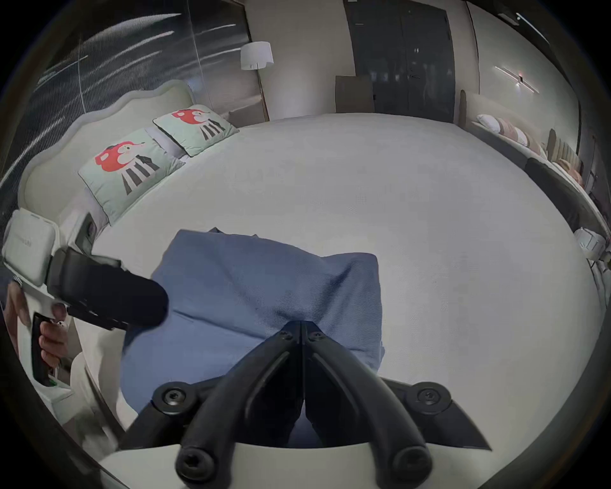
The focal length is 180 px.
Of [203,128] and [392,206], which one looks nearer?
[392,206]

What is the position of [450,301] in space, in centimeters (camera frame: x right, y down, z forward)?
(12.6, 4.8, 12.0)

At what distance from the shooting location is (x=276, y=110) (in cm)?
216.5

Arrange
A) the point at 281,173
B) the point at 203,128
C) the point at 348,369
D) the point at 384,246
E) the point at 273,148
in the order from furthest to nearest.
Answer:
the point at 203,128
the point at 273,148
the point at 281,173
the point at 384,246
the point at 348,369

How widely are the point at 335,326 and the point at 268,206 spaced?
0.194 metres

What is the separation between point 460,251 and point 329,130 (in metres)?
0.597

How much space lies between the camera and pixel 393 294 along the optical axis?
5.37 inches

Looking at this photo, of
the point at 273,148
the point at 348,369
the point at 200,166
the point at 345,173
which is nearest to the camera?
the point at 348,369

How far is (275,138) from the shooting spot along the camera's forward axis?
594 mm

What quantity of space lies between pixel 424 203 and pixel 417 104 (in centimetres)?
276.8

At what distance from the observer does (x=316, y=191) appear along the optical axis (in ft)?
0.855

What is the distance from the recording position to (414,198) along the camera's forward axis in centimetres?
22.0

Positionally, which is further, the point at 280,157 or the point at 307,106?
the point at 307,106

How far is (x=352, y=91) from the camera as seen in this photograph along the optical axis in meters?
1.275

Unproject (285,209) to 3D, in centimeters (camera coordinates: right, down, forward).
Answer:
(-2.7, -5.0, 24.1)

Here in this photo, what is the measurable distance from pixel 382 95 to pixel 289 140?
2.364 m

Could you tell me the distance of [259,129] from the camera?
0.875 metres

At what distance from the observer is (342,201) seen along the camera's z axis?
23.5cm

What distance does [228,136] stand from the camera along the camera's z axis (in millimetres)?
919

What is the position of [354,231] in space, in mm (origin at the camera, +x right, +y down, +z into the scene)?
(53, -15, 192)

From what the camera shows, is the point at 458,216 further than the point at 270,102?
No

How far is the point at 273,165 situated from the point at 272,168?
0.016 metres

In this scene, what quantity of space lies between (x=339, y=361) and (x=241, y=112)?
2533mm
